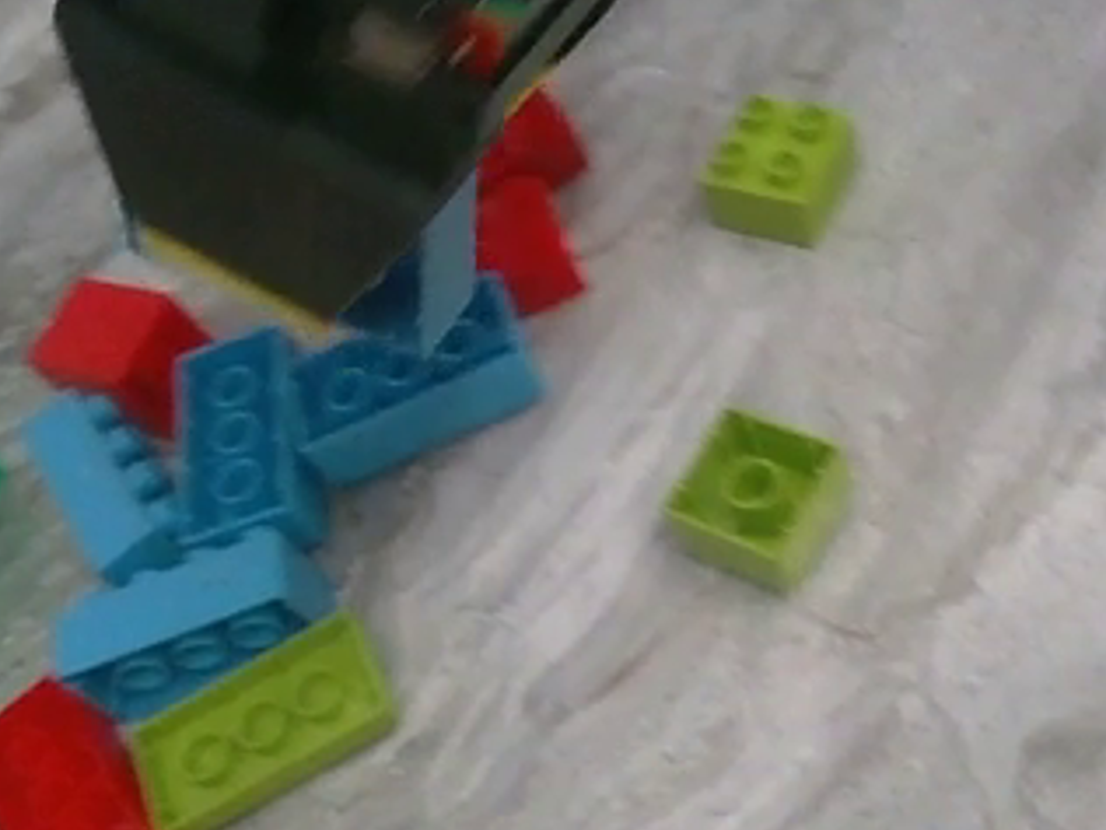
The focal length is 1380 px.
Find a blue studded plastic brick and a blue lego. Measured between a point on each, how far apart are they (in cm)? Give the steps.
Blue studded plastic brick: pixel (141, 642), depth ≈ 33.3 cm
Blue lego: pixel (383, 404), depth ≈ 36.5 cm
Difference across the image ≈ 8.1 cm
Depth difference = 36.5 - 33.3 = 3.2 cm
Distance = sqrt(difference across the image^2 + depth difference^2) = sqrt(8.1^2 + 3.2^2) = 8.7 cm
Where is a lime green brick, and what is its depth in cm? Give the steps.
Location: (302, 709)
Opposite edges: (147, 795), (378, 663)
Size in the image = sqrt((378 - 147)^2 + (795 - 663)^2) = 266 px
Physical size ≈ 6.6 cm
Distance = focal length * physical size / size in the image = 1380 * 6.6 / 266 = 34.2 cm
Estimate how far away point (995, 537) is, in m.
0.314
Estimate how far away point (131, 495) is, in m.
0.357
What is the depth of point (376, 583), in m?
0.359
